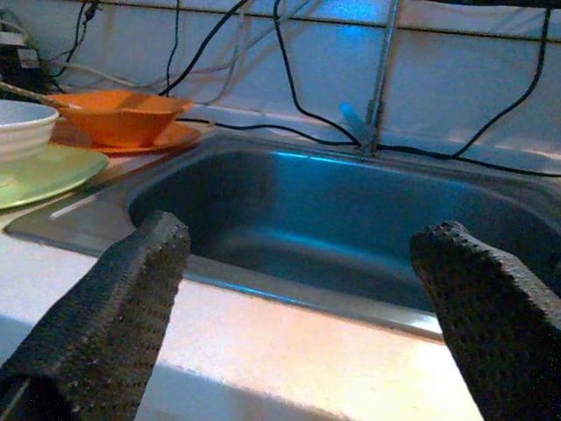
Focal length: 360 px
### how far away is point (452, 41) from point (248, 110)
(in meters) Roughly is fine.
0.34 meters

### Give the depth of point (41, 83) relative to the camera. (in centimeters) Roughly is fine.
69 centimeters

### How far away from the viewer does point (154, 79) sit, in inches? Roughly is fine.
26 inches

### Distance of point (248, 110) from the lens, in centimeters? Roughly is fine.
64 centimeters

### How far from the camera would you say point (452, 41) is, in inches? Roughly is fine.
20 inches

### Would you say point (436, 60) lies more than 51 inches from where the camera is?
no

